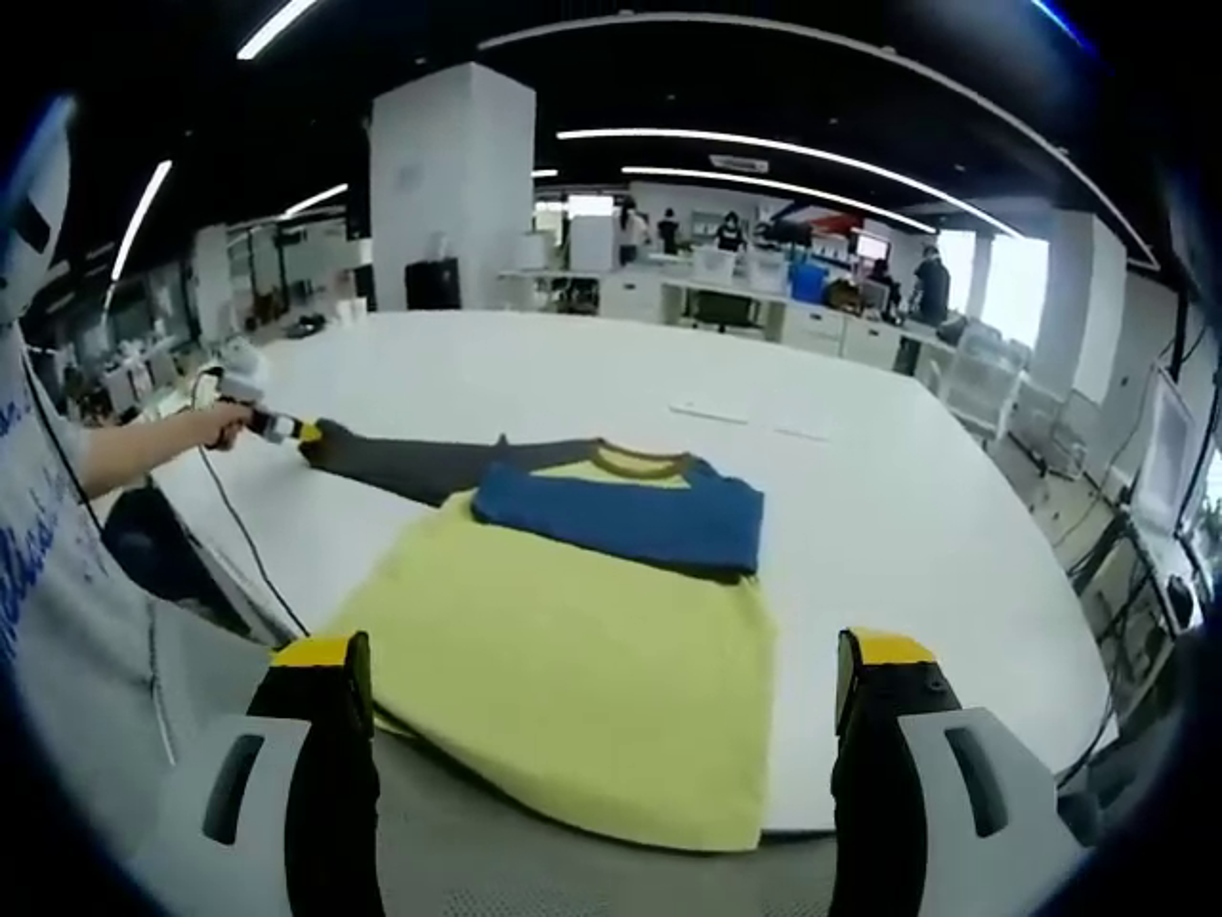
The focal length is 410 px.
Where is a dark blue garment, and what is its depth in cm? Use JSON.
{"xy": [697, 526], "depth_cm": 40.8}
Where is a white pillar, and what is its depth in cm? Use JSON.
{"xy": [451, 134], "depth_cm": 206.6}
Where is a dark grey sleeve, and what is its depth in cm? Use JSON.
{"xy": [413, 469], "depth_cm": 49.3}
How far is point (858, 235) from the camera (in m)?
3.711
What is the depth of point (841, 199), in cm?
441.5
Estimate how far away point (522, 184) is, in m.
2.827
